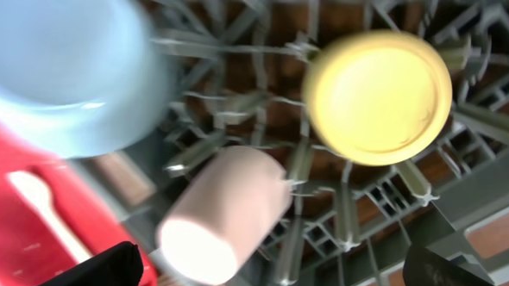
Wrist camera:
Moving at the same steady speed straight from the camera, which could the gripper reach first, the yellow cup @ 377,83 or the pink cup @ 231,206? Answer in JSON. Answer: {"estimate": "the yellow cup"}
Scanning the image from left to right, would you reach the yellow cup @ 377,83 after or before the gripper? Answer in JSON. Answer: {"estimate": "after"}
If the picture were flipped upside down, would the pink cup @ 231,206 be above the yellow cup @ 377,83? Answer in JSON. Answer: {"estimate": "yes"}
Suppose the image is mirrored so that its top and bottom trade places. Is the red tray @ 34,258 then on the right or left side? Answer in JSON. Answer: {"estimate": "left"}
